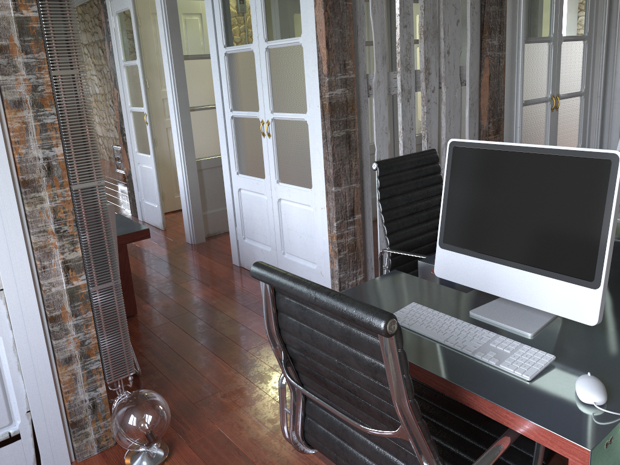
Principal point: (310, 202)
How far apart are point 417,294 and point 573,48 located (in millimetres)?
3126

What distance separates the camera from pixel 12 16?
68.6 inches

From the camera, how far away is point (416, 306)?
5.15 feet

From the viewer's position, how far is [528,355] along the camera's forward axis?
50.2 inches

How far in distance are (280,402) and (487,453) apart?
573mm

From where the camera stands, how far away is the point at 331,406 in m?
1.13

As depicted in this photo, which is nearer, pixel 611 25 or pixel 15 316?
pixel 15 316

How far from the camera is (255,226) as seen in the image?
3845 mm

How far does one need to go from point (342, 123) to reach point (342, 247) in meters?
0.62

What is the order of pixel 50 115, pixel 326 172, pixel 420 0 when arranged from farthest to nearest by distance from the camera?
pixel 420 0, pixel 326 172, pixel 50 115

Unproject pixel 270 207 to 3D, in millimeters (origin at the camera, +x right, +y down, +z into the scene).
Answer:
(-267, 37, 3613)

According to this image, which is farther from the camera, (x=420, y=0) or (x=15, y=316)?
(x=420, y=0)

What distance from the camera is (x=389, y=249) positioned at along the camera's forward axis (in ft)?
7.55

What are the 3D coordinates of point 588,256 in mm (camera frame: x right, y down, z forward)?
(662, 128, 1276)

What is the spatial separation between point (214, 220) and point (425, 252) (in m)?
2.82

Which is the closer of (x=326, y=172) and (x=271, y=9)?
(x=326, y=172)

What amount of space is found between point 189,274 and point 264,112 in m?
1.41

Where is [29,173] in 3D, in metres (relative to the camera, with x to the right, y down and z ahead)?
(-0.97, -0.10, 1.84)

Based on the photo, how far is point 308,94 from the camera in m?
3.05

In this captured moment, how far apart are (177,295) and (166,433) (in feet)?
4.85

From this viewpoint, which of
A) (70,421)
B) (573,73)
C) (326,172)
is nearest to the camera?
(70,421)

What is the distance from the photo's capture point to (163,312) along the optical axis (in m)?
3.41

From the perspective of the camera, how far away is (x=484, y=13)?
10.5 ft
